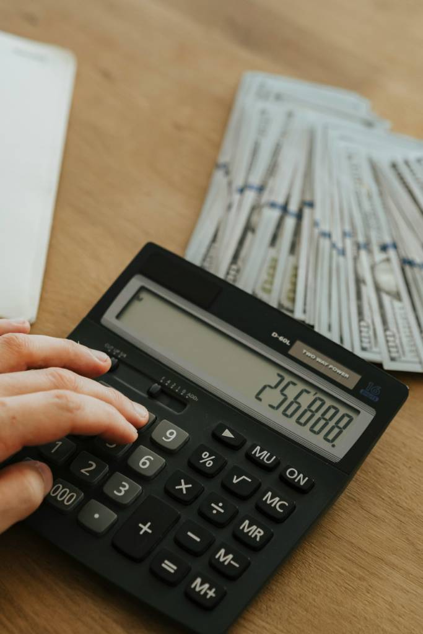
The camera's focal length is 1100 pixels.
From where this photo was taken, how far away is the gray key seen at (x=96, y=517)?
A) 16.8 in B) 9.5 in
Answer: A)
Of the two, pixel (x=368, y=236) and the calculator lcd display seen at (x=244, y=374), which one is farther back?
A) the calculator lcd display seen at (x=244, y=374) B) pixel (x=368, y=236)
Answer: B)
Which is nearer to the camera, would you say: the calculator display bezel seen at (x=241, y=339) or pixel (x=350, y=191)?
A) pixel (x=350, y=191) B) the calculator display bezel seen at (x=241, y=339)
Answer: B)
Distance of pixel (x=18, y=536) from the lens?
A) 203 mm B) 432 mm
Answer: B)
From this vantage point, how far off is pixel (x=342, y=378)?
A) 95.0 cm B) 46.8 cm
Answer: B)
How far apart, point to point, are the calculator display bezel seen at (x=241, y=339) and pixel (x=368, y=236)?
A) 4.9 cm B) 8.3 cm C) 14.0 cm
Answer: C)
